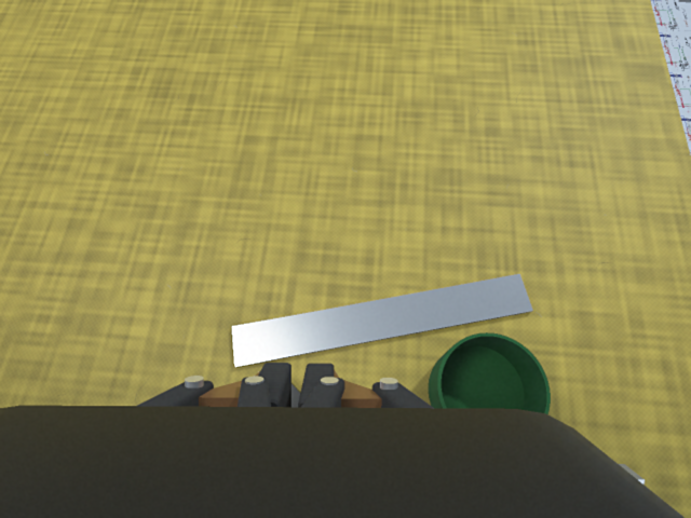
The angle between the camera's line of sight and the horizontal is 69 degrees.
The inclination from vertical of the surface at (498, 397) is 90 degrees.
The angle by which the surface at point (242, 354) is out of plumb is 90 degrees.
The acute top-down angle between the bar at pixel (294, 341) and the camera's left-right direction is 10 degrees.
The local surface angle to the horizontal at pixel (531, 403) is 89 degrees.
